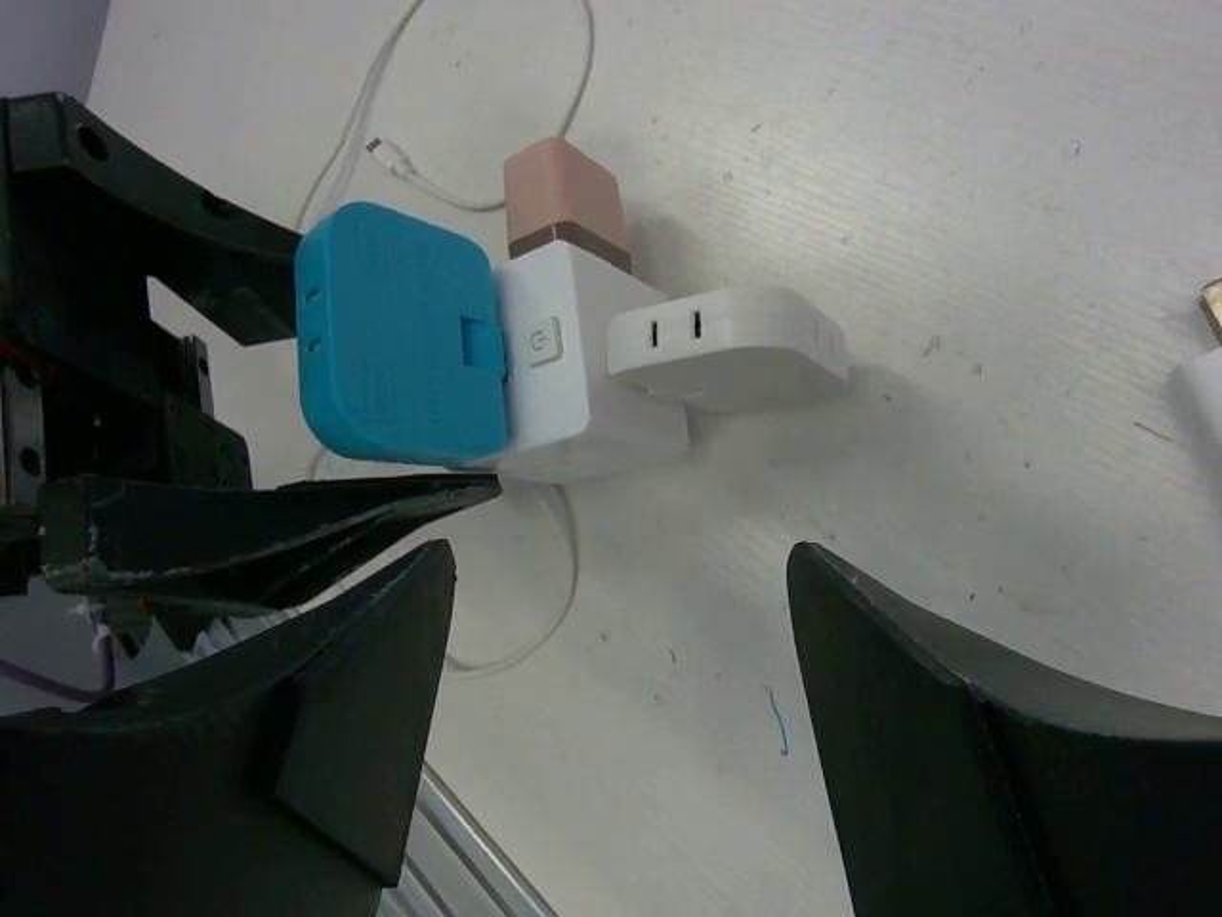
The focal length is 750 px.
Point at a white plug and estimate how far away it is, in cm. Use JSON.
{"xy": [728, 352], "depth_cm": 18.8}
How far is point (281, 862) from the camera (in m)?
0.077
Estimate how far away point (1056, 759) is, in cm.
5.6
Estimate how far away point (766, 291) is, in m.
0.185
